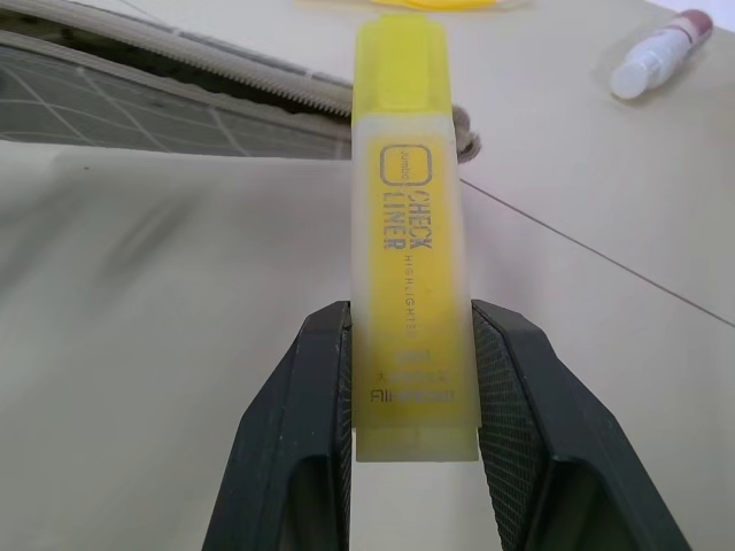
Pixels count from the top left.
- Can you tell how far the yellow highlighter at (411,218) is from the camera?
- I'd estimate 98 millimeters.
- I'm trying to figure out if the spot at (335,335) or the spot at (602,102) is closer to the camera. Which?
- The spot at (335,335) is nearer.
- how far between the spot at (335,335) and the yellow highlighter at (411,218)
- They're about 35 millimeters apart.
- depth of the spot at (408,351)
- I'd say 87 millimeters.
- I'd like the distance from the camera to the spot at (101,247).
- Roughly 219 millimeters from the viewpoint.
- Is the gap between the camera and the spot at (420,402) smaller than 40 millimeters? (Y/N)
- N
- What is the distance between the spot at (101,247) and the spot at (408,351), measured point to point?
- They're about 191 millimeters apart.
- closer to camera: the spot at (600,72) or the spot at (427,106)?
- Going with the spot at (427,106).
